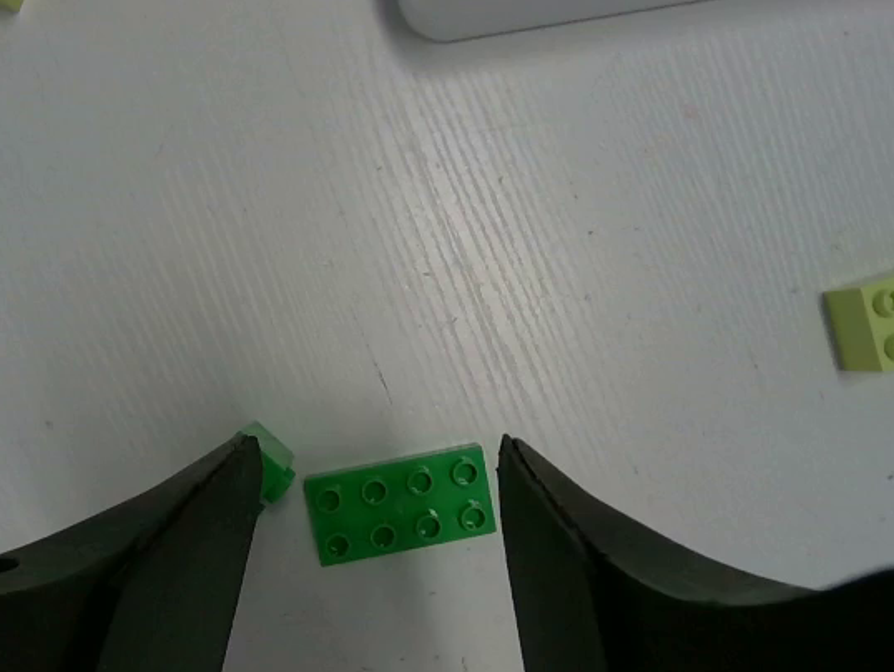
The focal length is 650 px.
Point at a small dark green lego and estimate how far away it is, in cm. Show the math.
Pixel: (426, 499)
Edges: (310, 523), (488, 487)
Span in the image = sqrt((488 - 310)^2 + (523 - 487)^2) = 182 px
Physical span: about 6.3 cm
Distance = focal length * physical span / span in the image = 650 * 6.3 / 182 = 22.5 cm
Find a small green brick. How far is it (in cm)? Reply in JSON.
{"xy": [883, 320], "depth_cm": 22.7}
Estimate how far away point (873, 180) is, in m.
0.243
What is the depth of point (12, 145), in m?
0.224
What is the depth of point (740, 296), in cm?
24.2
